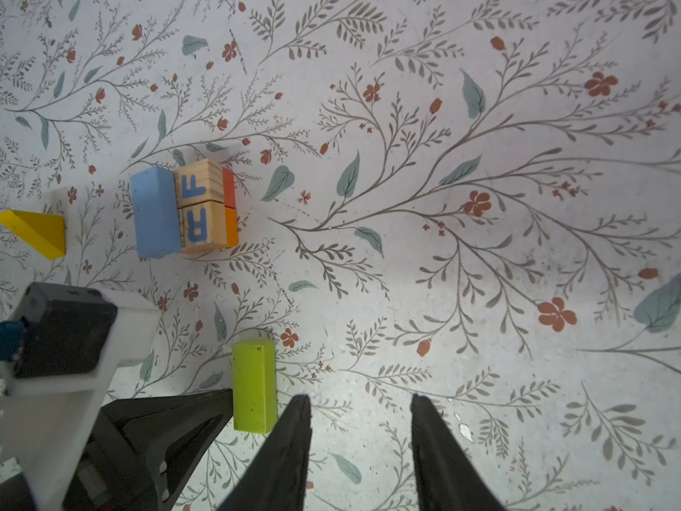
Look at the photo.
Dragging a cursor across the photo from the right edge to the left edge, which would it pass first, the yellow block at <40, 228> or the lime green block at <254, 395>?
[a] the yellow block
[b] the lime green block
[b]
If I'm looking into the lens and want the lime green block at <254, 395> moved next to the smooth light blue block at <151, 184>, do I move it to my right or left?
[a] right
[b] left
[a]
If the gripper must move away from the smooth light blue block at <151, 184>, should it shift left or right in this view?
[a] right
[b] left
[a]
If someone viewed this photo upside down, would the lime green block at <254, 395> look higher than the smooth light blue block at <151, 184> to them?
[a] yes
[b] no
[a]
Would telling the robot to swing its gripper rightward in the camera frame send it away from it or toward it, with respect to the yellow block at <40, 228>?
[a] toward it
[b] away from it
[b]
